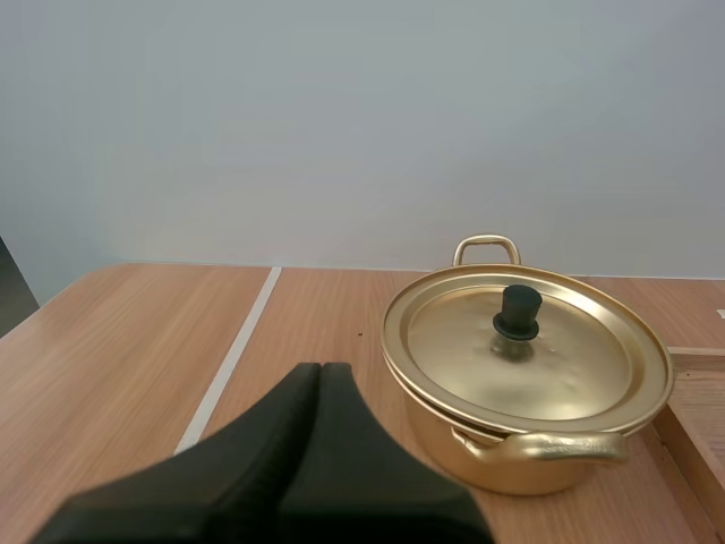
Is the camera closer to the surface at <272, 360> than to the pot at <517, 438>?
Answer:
No
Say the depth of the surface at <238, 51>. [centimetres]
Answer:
Maybe 38.7 centimetres.
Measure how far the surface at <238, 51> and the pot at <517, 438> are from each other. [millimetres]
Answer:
Around 377 millimetres, point to point.
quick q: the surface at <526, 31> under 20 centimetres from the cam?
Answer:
No
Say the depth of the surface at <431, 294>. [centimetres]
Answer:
Close to 32.1 centimetres.
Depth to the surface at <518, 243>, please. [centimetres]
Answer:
46.8 centimetres.
